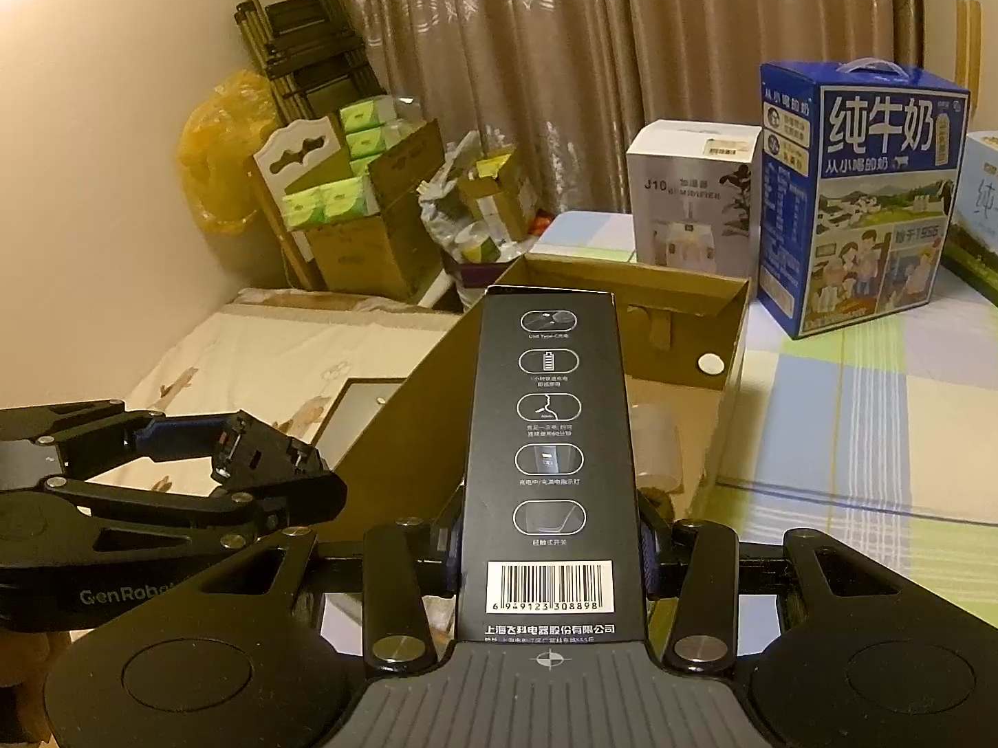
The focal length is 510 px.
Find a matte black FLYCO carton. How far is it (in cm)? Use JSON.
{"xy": [551, 561], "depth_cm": 9.9}
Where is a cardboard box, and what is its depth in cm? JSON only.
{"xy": [861, 145], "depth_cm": 37.0}
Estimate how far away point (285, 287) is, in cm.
152.1
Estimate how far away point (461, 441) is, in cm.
43.1
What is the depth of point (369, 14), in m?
1.51
